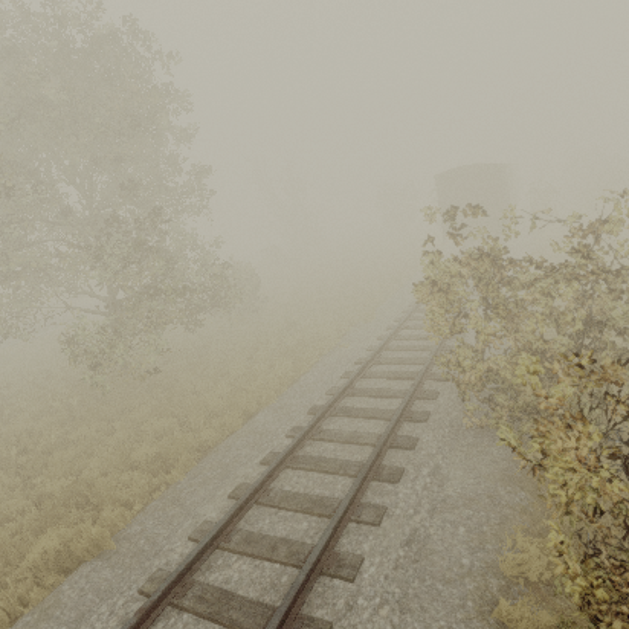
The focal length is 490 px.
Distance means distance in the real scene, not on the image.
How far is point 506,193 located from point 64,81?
25.3 metres

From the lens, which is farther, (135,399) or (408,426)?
(135,399)

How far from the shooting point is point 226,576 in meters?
6.56

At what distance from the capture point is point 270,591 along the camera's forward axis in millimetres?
6253

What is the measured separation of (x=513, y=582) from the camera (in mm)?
6340

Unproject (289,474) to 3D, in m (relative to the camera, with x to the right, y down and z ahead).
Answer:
(-0.50, 2.67, 8.73)

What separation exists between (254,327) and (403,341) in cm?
743

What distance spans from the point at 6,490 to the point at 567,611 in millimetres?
10309

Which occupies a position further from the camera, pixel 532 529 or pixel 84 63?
pixel 84 63

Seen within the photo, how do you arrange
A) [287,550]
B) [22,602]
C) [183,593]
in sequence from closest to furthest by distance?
[183,593], [287,550], [22,602]

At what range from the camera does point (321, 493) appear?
318 inches

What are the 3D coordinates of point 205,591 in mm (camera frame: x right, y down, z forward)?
(-1381, 3338, 6262)

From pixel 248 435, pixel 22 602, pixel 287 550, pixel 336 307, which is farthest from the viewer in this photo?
pixel 336 307

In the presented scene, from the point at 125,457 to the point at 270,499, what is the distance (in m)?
5.06

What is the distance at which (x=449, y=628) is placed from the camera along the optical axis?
576 cm

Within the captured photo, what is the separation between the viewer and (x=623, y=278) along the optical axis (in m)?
7.88

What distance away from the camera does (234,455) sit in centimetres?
992

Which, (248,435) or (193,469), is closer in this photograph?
(193,469)

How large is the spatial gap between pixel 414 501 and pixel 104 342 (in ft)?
30.2

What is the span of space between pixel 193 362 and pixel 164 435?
504 centimetres

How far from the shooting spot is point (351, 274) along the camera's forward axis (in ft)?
97.9

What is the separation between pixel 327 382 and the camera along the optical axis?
12.7 metres

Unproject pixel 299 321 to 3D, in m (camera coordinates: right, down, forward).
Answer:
(-0.74, 0.21, 21.19)
